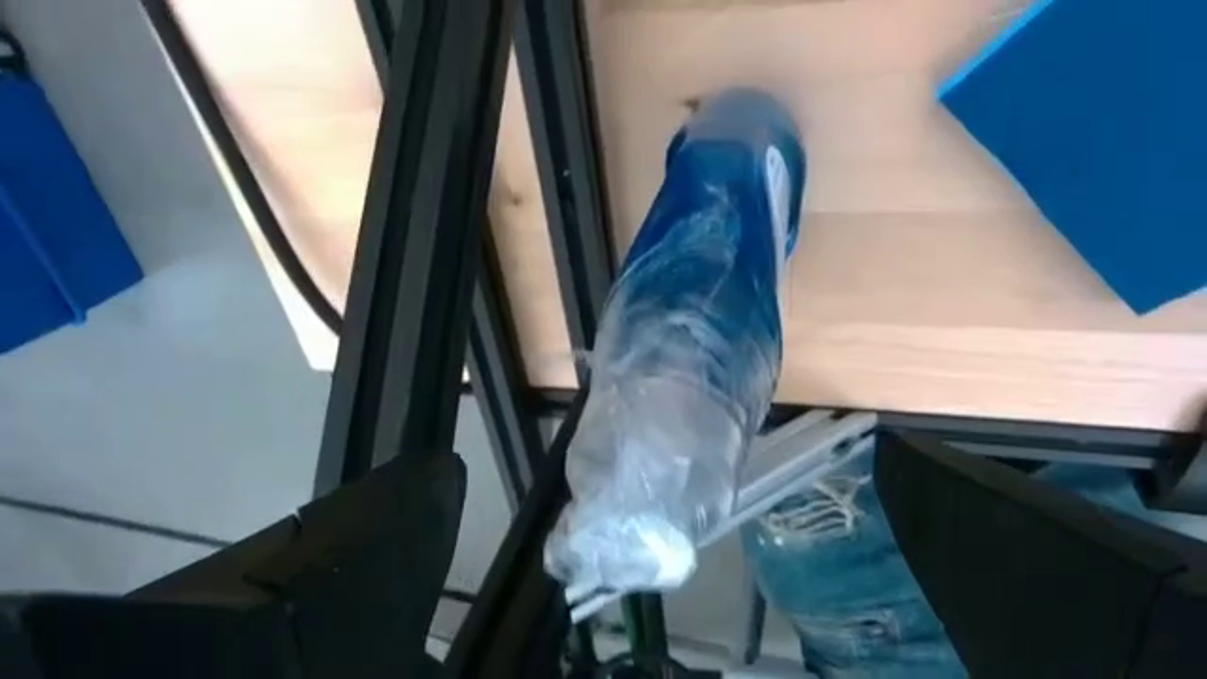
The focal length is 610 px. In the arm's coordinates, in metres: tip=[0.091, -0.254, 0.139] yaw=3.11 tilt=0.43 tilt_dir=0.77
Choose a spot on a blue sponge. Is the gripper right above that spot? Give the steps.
Blue sponge: at (1079, 97)
Going straight down, the gripper lands at: (763, 156)
Error right in the picture ≈ 0.089 m
Error up in the picture ≈ 0.031 m
Picture right, in the arm's axes = (cos(yaw), sin(yaw)) = (cos(3.11), sin(3.11)) = (-1.000, 0.032)
Picture up, in the arm's axes = (-sin(yaw), cos(yaw)) = (-0.032, -1.000)
Move = error right * picture right + error up * picture up = 0.089 * (-1.000, 0.032) + 0.031 * (-0.032, -1.000) = (-0.090, -0.028) m
Goal = tip + move = (0.091, -0.254) + (-0.090, -0.028) = (0.001, -0.282) m
Length of the move = sqrt((-0.090)^2 + (-0.028)^2) = 0.094 m
Lined up (within 0.02 m)? 0.094 >= 0.02, so no
